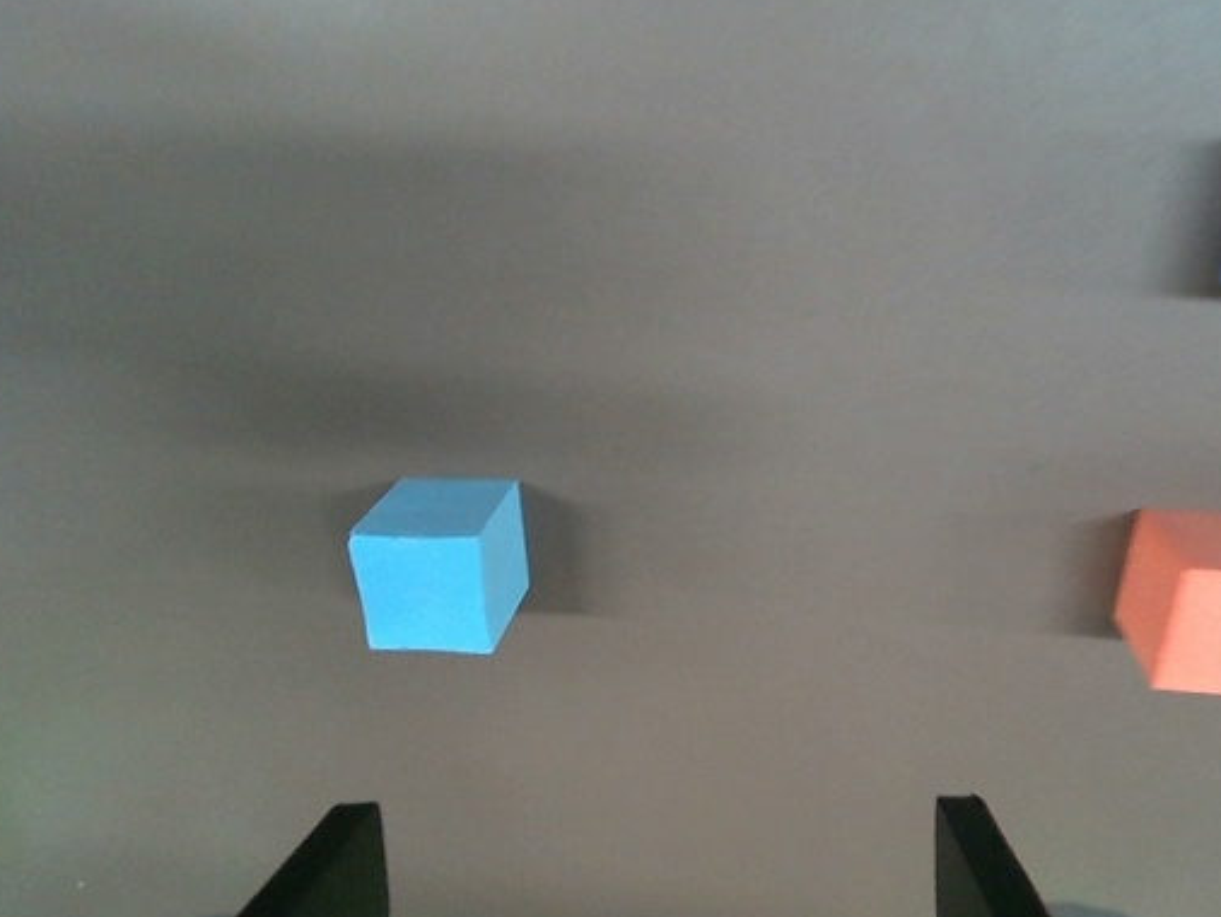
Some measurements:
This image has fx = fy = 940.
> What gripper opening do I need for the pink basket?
not in the image
